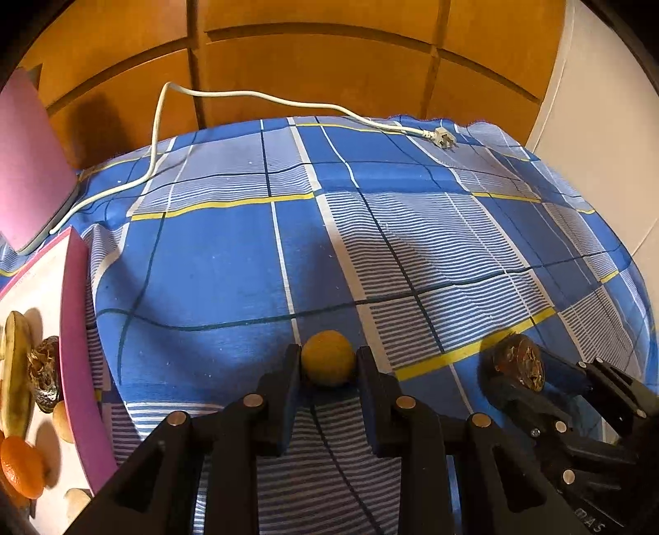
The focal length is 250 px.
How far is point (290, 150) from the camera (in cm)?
24.4
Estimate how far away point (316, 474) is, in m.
0.084
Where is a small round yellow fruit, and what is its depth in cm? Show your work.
Pixel: (328, 357)
Edge pixels: (328, 330), (328, 386)
Size in pixels = 386 - 330 = 56 px
Physical size ≈ 2.5 cm
Depth = focal length * physical size / size in pixels = 250 * 2.5 / 56 = 11.2 cm
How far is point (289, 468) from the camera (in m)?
0.084
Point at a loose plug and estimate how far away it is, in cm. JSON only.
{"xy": [444, 139], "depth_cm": 30.0}
